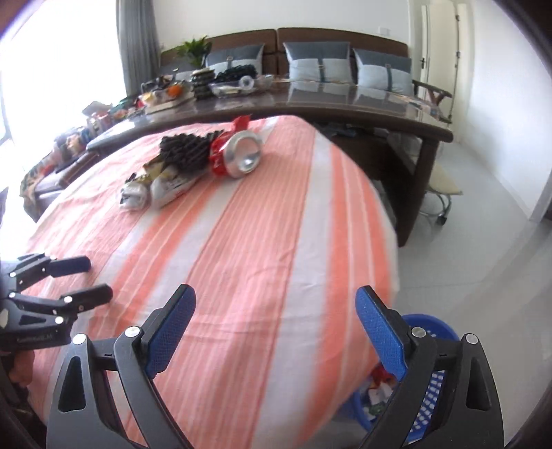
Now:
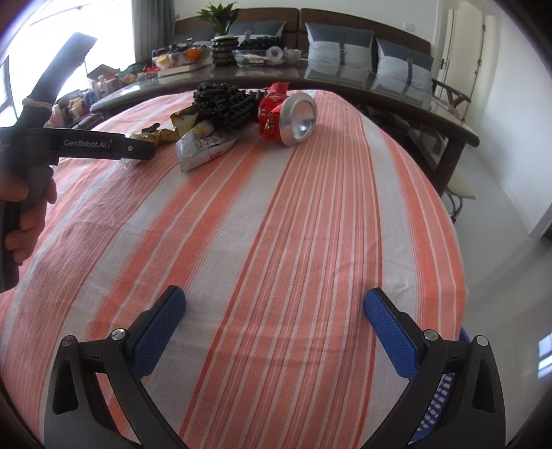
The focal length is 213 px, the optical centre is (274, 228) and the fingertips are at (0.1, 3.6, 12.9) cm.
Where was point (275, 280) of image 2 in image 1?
[207, 284]
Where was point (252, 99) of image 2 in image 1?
[207, 142]
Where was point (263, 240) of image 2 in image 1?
[203, 257]
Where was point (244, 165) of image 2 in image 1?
[201, 199]
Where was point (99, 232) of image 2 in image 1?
[98, 257]
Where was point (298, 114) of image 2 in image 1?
[241, 150]
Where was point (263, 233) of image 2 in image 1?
[205, 251]
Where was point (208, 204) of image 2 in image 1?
[171, 232]
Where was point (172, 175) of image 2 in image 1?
[149, 212]
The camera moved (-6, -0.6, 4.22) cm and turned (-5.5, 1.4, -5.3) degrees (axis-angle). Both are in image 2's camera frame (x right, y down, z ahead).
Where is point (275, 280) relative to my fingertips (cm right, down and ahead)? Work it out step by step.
Same point in image 1: (207, 284)
Lens distortion: too large to triangulate
Depth ≈ 11.8 cm
Right of the camera = (x - centre x) × depth / focal length = (275 - 274) × 11.8 / 213 = 0.1 cm
Down from the camera = (y - centre y) × depth / focal length = (280 - 228) × 11.8 / 213 = 2.9 cm
From the fingertips = (right, down, depth) - fingertips = (0.1, 2.9, 11.8) - (0.1, 3.6, 12.9) = (0.0, -0.7, -1.1) cm
Would the fingertips close on that exact spot? yes
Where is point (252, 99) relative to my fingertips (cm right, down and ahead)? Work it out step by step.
Same point in image 1: (207, 142)
Lens distortion: too large to triangulate
Depth ≈ 19.8 cm
Right of the camera ≈ -2.3 cm
Down from the camera ≈ -13.7 cm
From the fingertips = (right, down, depth) - fingertips = (-2.3, -13.7, 19.8) - (0.1, 3.6, 12.9) = (-2.4, -17.3, 6.9) cm
Would the fingertips close on that exact spot? no
